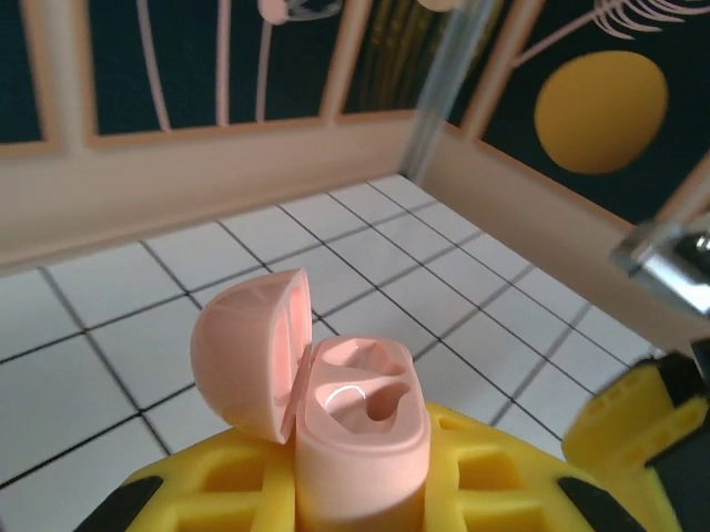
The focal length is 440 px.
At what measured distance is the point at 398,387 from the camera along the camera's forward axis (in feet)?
0.254

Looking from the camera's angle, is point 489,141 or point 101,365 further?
point 489,141

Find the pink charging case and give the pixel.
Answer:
(357, 427)

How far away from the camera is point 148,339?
39.9 cm

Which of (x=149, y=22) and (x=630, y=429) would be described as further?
(x=149, y=22)

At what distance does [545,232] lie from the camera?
0.756m

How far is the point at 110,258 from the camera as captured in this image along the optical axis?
462 millimetres

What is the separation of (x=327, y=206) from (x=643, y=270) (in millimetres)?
518

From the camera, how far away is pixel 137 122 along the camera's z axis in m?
0.449

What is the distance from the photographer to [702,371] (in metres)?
0.198

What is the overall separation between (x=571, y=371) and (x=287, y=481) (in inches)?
21.70

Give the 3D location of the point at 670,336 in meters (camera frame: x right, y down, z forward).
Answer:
(0.492, 0.105, 0.673)

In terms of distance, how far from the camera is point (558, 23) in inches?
25.79

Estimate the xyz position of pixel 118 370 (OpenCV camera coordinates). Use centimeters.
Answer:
(-19.8, 8.6, 36.7)

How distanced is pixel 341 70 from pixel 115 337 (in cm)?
45.1

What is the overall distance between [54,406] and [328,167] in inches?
20.25

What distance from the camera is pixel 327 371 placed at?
3.12 inches

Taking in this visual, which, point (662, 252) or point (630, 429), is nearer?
point (662, 252)
